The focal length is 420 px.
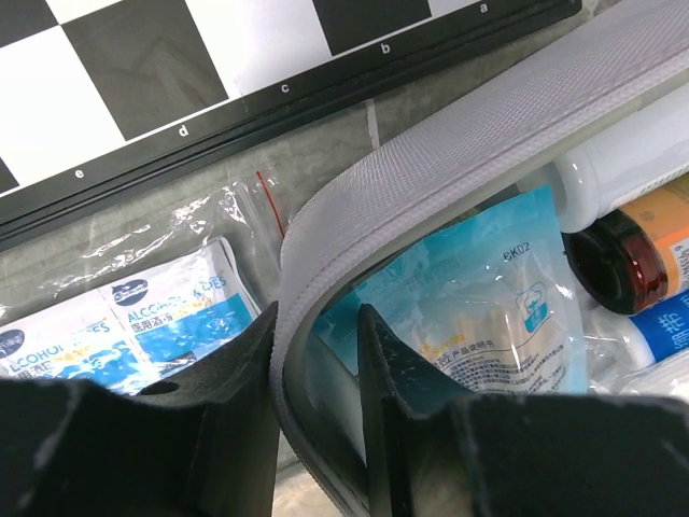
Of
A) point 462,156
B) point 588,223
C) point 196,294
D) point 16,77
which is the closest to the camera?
point 462,156

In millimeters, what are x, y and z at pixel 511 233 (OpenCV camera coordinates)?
(59, -10, 148)

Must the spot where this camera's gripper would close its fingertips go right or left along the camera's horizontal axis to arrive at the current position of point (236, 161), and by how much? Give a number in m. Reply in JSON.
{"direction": "left", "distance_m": 0.034}

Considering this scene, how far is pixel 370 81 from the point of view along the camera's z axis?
0.140 m

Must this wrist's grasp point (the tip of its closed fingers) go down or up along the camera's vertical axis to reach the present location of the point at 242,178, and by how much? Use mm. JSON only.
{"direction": "up", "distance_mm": 50}

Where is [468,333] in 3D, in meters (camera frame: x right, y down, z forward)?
(0.047, 0.027, 0.158)

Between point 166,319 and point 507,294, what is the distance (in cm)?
13.2

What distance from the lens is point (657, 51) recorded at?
98 millimetres

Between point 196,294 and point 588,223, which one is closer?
point 588,223

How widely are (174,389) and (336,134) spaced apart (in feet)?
0.386

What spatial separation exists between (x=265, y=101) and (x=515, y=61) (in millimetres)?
102

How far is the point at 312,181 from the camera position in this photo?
0.167 meters

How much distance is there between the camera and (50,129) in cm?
12.8

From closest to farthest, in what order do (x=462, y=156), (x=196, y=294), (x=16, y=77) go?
(x=462, y=156) < (x=16, y=77) < (x=196, y=294)

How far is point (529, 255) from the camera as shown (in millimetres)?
152

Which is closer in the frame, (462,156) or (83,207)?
(462,156)

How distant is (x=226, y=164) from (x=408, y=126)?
0.072 m

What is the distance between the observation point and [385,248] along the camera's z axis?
9.1 centimetres

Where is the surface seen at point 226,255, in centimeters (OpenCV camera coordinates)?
(-4.6, -0.2, 16.7)

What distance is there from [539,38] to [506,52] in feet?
0.048

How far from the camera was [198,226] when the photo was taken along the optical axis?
0.539 ft

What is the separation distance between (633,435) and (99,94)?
0.150 m

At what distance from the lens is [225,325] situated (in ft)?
0.565

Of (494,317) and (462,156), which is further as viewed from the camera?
(494,317)

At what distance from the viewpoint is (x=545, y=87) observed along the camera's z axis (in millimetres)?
108

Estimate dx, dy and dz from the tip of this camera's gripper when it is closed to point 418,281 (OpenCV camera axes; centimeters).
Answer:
(3.3, -1.0, 0.1)

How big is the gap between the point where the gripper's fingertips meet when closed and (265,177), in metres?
0.057
